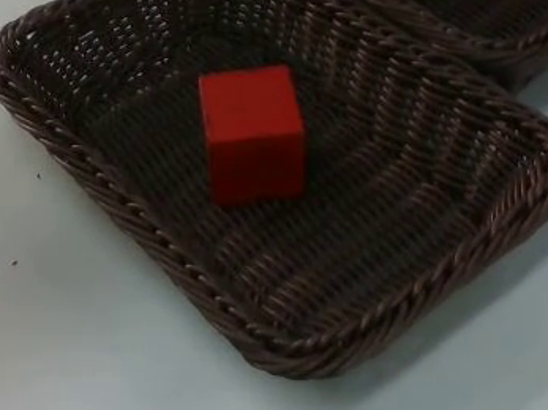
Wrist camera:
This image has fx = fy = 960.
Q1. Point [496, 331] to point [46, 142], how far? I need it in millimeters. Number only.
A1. 249

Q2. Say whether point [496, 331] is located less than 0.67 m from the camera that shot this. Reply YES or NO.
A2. YES

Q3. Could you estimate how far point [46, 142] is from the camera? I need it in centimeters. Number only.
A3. 50.6

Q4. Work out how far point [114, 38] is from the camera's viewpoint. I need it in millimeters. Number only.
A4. 582

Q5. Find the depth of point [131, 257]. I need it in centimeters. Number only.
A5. 50.7

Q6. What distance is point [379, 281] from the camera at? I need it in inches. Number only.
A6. 18.7

